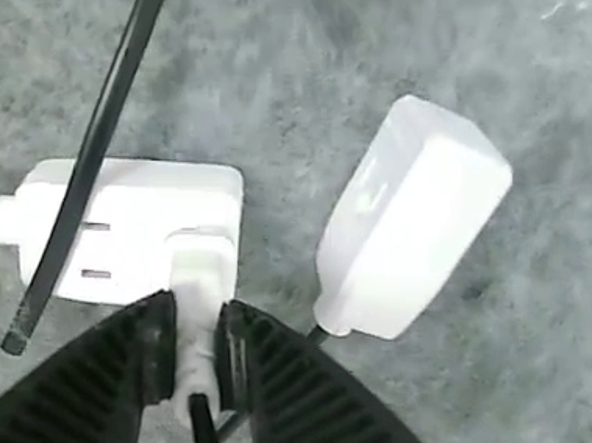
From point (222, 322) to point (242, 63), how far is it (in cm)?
6.4

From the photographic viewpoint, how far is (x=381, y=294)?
0.534 feet

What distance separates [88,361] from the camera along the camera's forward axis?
101mm

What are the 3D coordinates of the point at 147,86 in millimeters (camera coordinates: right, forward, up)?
(-34, 157, 31)

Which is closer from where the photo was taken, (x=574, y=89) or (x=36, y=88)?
(x=36, y=88)

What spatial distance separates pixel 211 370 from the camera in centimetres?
12.1

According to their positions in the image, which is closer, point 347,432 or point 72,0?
point 347,432

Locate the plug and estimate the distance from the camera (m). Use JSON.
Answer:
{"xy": [199, 261], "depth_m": 0.142}

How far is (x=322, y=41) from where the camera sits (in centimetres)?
15.8

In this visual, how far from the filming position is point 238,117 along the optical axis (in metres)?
0.164

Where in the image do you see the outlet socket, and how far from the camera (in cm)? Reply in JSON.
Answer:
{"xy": [133, 228], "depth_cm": 15.1}

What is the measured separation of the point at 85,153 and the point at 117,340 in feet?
0.163

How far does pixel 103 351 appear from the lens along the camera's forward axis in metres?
0.104

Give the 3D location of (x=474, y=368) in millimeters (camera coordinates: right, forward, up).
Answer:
(52, 215, -43)

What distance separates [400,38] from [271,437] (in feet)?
0.331

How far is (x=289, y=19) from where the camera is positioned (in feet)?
0.507

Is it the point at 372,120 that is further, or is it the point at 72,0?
the point at 372,120

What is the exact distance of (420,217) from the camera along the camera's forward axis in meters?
0.152

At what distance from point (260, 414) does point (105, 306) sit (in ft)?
0.322
